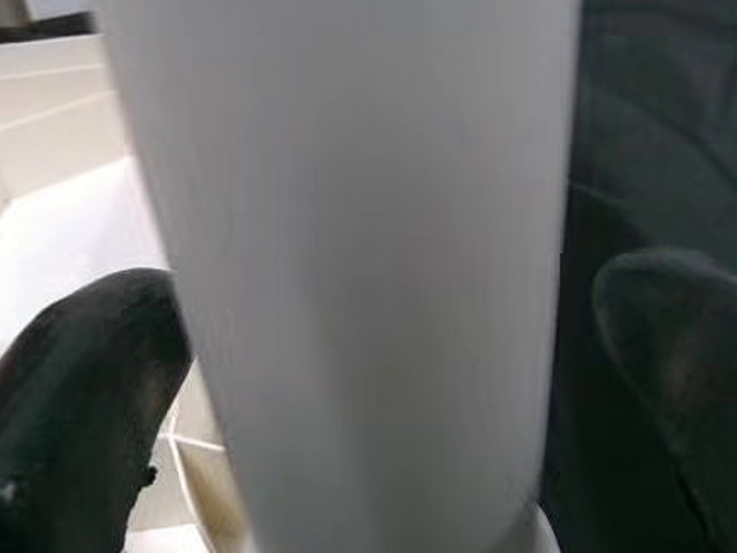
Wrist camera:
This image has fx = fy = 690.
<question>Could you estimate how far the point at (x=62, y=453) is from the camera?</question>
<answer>From the lens, the point at (x=62, y=453) is about 6.3 cm away.</answer>
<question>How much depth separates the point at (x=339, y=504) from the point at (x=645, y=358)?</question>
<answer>Along the optical axis, the point at (x=645, y=358) is offset behind the point at (x=339, y=504) by 2.1 cm.</answer>
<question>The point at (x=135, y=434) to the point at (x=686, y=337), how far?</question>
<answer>Going straight from the point at (x=135, y=434) to the point at (x=686, y=337) covers 6.5 cm.</answer>
